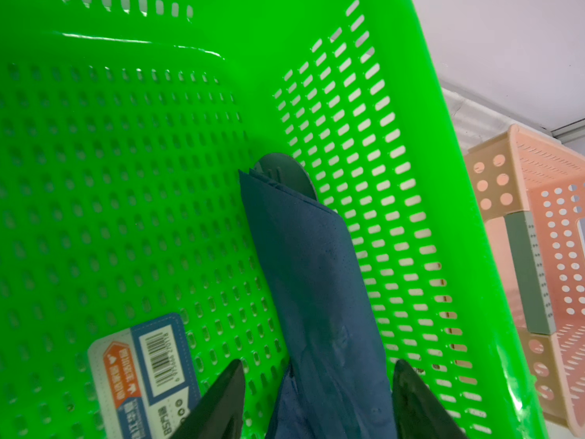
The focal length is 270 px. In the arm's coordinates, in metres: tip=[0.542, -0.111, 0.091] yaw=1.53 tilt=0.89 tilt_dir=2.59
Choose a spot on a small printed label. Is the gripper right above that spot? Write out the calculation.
Small printed label: at (141, 364)
Going straight down, the gripper lands at: (257, 352)
Error right in the picture ≈ -0.053 m
Error up in the picture ≈ 0.000 m
Picture right, in the arm's axes = (cos(yaw), sin(yaw)) = (cos(1.53), sin(1.53)) = (0.041, 0.999)
Picture up, in the arm's axes = (-sin(yaw), cos(yaw)) = (-0.999, 0.041)
Move = error right × picture right + error up × picture up = -0.053 × (0.041, 0.999) + 0.000 × (-0.999, 0.041) = (-0.002, -0.053) m
Goal = tip + move = (0.542, -0.111) + (-0.002, -0.053) = (0.540, -0.164) m
Length of the move = √((-0.002)² + (-0.053)²) = 0.053 m
Lined up (within 0.02 m)? 0.053 ≥ 0.02, so no
